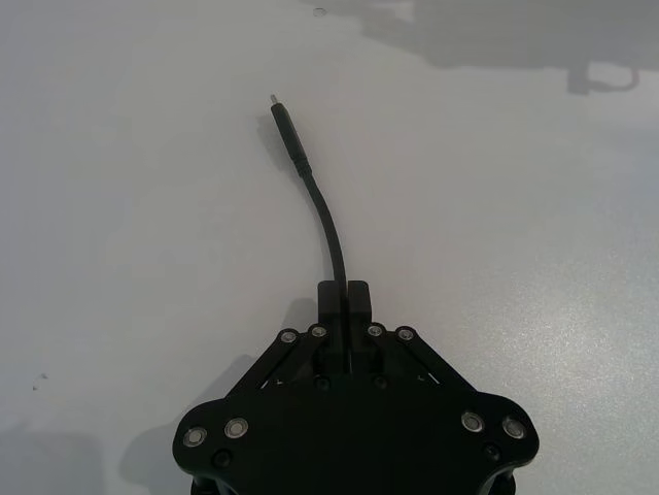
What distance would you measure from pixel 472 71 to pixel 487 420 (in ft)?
0.64

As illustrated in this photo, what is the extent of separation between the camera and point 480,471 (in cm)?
9.0

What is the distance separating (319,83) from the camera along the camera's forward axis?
0.22 meters

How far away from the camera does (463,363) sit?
17.2 centimetres

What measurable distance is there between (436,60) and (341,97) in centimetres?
6.0

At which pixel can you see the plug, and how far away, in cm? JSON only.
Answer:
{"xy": [286, 128], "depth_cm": 19.6}

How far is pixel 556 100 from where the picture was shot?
22.1 centimetres

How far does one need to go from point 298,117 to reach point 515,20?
14.8 centimetres

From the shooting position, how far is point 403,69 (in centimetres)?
22.6

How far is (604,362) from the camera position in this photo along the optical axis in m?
0.17

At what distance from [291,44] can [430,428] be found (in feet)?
0.70

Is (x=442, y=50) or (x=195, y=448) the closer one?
(x=195, y=448)

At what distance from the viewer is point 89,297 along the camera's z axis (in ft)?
0.61

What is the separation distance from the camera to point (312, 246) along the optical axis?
193mm

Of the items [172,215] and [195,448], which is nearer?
[195,448]

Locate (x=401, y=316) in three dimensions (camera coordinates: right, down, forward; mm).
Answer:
(32, 29, 178)

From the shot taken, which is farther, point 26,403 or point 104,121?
point 104,121

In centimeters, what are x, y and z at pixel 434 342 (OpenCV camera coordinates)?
(4.5, 4.0, 17.4)
